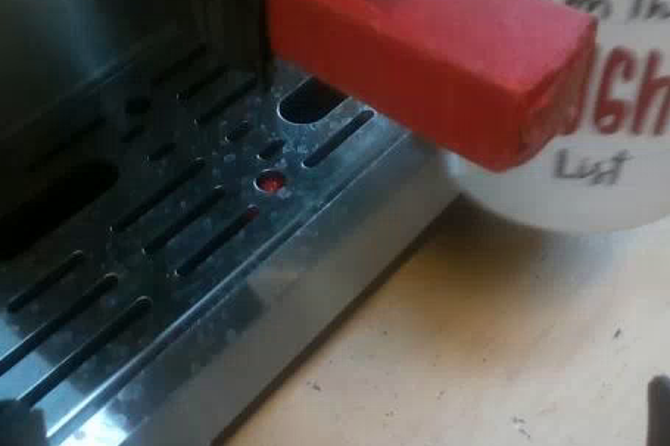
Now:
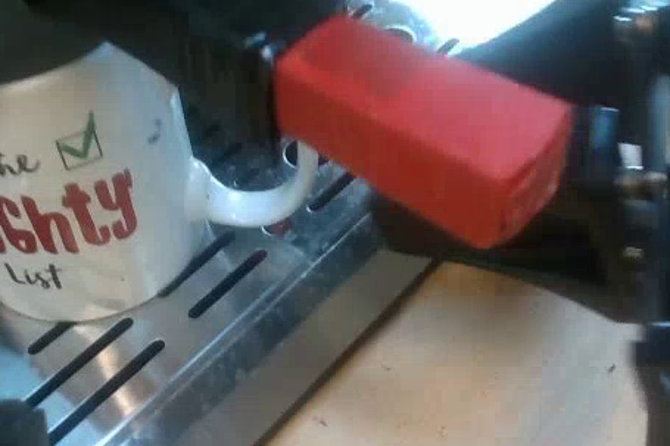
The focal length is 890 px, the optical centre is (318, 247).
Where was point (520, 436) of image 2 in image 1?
[521, 402]
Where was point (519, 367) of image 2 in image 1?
[520, 331]
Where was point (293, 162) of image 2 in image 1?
[288, 118]
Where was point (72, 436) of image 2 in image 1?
[52, 396]
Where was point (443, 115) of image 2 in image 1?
[454, 26]
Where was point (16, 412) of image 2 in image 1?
on the gripper
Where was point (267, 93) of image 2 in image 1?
[257, 7]
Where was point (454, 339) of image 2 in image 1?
[453, 303]
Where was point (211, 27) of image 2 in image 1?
out of view
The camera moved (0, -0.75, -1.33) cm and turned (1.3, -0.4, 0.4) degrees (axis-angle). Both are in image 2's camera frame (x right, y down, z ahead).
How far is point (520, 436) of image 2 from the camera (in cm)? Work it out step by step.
In image 1: (521, 402)
Lens distortion: small
With the camera's turn undone = (521, 402) rotated by (-1.3, 0.4, -0.4) degrees = (530, 422)
Disparity in y = 422 - 436 = -14 px
Pixels from centre = 422 - 247 = 175 px
Depth = (focal length × move down - pixels from centre × move ahead) / disparity = (890 × (-0.75) - 175 × (-1.33)) / (-14) = (-667.5 - (-232.75)) / (-14) = -434.75 / (-14) = 31.1 cm
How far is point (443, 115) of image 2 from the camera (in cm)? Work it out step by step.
In image 1: (454, 26)
Lens distortion: small
With the camera's turn undone = (454, 26) rotated by (-1.3, 0.4, -0.4) degrees = (458, 46)
Disparity in y = 46 - 115 = -69 px
Pixels from centre = 46 - 247 = -201 px
Depth = (focal length × move down - pixels from centre × move ahead) / disparity = (890 × (-0.75) - (-201) × (-1.33)) / (-69) = (-667.5 - 267.33) / (-69) = -934.83 / (-69) = 13.5 cm
